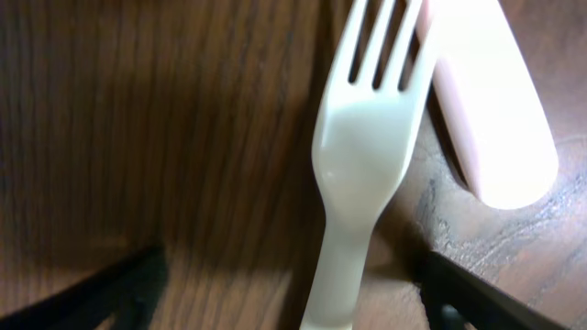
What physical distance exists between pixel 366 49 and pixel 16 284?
13.6 cm

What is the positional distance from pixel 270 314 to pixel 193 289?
28 millimetres

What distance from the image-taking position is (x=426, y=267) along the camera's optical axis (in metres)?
0.09

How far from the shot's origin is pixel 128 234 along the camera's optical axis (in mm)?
94

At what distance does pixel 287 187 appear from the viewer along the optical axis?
0.286ft

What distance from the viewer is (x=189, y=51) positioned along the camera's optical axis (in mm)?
75

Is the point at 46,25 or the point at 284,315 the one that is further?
the point at 284,315

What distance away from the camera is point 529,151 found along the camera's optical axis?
7.7 cm

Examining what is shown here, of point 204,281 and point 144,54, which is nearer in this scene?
point 144,54

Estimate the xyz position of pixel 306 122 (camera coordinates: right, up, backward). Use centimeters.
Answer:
(0.4, 1.1, -8.0)

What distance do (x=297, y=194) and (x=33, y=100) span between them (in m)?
0.08

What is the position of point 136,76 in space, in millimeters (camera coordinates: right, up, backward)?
(-41, 23, -79)

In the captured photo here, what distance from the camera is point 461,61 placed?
0.07m

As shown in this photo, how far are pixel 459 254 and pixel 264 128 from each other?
0.238 ft

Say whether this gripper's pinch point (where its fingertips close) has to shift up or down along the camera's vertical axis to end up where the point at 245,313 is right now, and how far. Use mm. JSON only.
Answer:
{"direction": "down", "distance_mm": 18}

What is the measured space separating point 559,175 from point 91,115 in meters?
0.13

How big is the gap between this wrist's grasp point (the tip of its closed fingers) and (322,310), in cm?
1.8

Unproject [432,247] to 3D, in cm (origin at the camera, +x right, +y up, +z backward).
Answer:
(4.4, -2.6, -9.2)

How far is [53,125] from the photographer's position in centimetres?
8.2

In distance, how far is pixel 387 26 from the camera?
2.83 inches

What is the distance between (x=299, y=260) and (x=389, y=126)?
5.0 centimetres

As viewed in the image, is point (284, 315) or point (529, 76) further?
point (284, 315)

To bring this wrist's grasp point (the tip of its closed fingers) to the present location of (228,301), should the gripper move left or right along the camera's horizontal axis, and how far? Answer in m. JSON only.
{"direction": "left", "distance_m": 0.021}

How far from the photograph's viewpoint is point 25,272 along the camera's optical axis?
10.0 cm

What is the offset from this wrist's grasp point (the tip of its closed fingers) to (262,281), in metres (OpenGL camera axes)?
(-0.009, -0.005, -0.004)
